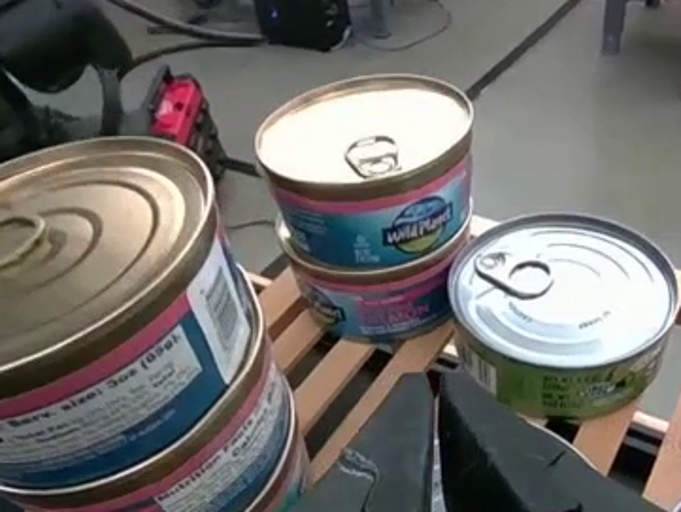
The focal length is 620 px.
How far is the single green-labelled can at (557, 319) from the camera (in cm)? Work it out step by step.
Actual size ≈ 8.6 cm
Edges: (453, 265), (657, 372)
Apparent size = sqrt((657 - 453)^2 + (372 - 265)^2) = 230 px
Depth = focal length * actual size / apparent size = 620 * 8.6 / 230 = 23.2 cm
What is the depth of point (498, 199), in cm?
221.2
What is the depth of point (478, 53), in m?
3.076
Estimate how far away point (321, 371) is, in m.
0.267
